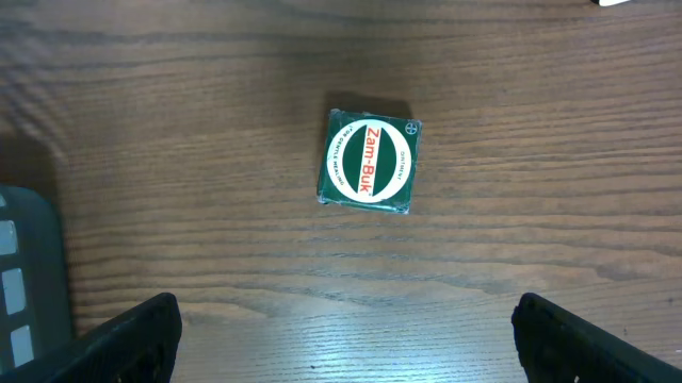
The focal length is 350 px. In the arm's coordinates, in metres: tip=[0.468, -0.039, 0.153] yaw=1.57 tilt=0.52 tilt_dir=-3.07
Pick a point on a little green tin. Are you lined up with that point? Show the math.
Little green tin: pixel (368, 170)
Going straight down, the gripper lands at: (349, 250)
Offset right in the picture ~ 0.012 m
Offset up in the picture ~ 0.056 m
Picture right, in the arm's axes = (cos(yaw), sin(yaw)) = (cos(1.57), sin(1.57)) = (0.001, 1.000)
Picture up, in the arm's axes = (-sin(yaw), cos(yaw)) = (-1.000, 0.001)
Move = offset right * picture right + offset up * picture up = 0.012 * (0.001, 1.000) + 0.056 * (-1.000, 0.001) = (-0.056, 0.012) m
New position = tip + move = (0.468, -0.039) + (-0.056, 0.012) = (0.412, -0.027) m
Distance to move = sqrt((-0.056)**2 + 0.012**2) = 0.057 m
Lined up (within 0.02 m)? 0.057 >= 0.02, so no
